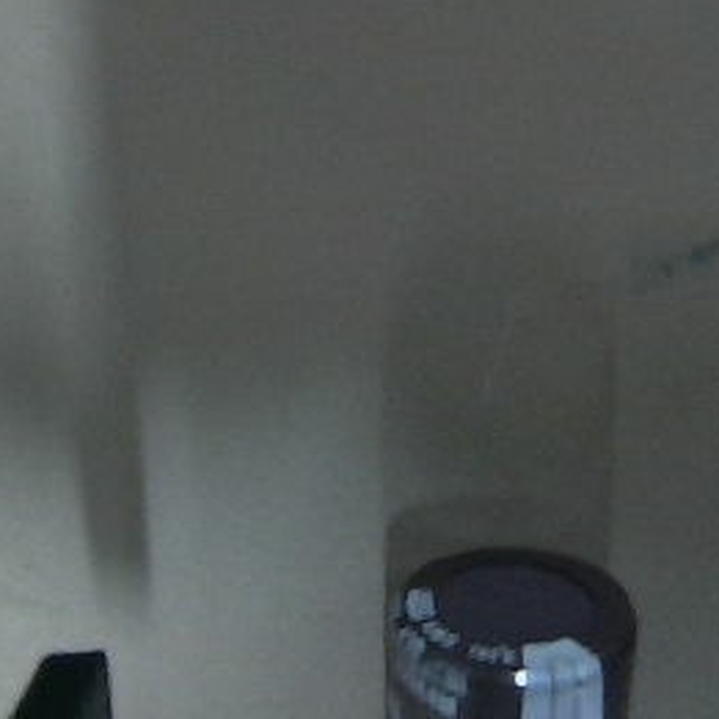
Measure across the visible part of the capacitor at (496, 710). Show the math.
True span ≈ 2.9 cm
Opposite edges: (387, 710), (626, 710)
Span in the image = 626 - 387 = 239 px
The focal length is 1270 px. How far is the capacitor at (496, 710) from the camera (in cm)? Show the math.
Distance = focal length * true span / span in the image = 1270 * 2.9 / 239 = 15.4 cm
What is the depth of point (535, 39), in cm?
15.4
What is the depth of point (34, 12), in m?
0.152
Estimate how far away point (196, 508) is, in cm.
16.7
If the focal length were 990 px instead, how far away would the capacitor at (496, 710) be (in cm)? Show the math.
Distance = focal length * true span / span in the image = 990 * 2.9 / 239 = 12.0 cm
